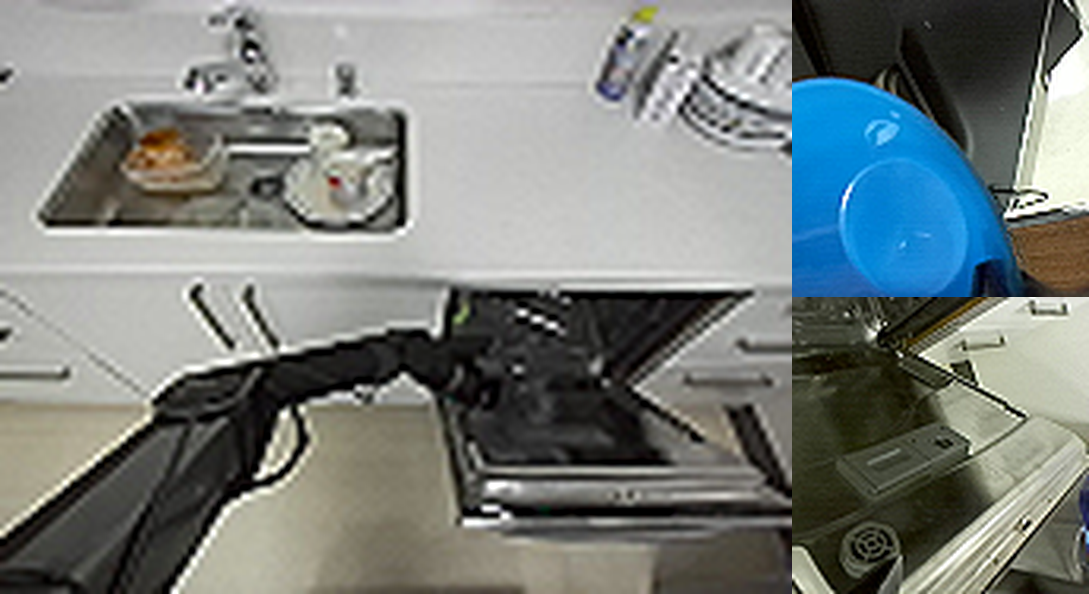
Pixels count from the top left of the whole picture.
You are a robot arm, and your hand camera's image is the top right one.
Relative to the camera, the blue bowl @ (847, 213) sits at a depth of 0.18 m.
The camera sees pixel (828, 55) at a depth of 0.56 m.
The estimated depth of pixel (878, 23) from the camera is 0.49 m.
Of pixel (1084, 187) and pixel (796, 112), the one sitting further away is pixel (1084, 187).
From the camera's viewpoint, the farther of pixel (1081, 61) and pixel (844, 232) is pixel (1081, 61).
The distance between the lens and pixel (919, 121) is 0.13 m.
